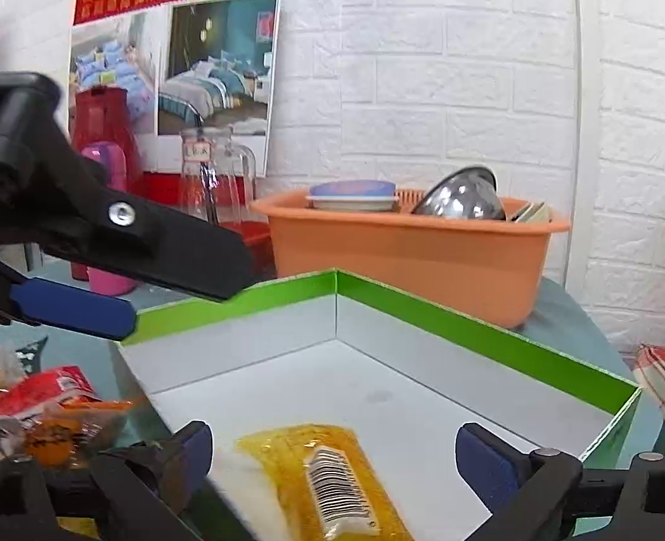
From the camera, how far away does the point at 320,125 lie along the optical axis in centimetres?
66.8

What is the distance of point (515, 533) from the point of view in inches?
2.32

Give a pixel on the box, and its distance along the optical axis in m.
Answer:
(485, 337), 0.295 m

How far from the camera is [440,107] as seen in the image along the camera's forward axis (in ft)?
2.055

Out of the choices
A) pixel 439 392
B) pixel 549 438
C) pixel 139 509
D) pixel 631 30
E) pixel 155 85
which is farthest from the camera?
pixel 155 85

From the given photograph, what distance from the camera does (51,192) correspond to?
75 mm

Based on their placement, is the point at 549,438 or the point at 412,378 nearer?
the point at 549,438

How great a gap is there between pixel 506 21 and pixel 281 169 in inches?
15.70

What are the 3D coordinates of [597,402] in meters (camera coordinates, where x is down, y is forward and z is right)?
(0.072, 0.231, 0.151)

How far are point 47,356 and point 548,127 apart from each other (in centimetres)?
67.8

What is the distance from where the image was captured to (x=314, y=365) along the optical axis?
384mm

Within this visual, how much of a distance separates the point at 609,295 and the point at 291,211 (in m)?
0.511

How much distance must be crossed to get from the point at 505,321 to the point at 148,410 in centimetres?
34.5

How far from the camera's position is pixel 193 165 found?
0.614 meters

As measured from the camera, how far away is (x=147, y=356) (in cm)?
32.3

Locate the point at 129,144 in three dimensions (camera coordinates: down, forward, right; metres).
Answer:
(-0.195, 0.655, -0.307)

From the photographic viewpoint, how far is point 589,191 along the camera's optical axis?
0.603 meters

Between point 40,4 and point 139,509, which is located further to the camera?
point 40,4
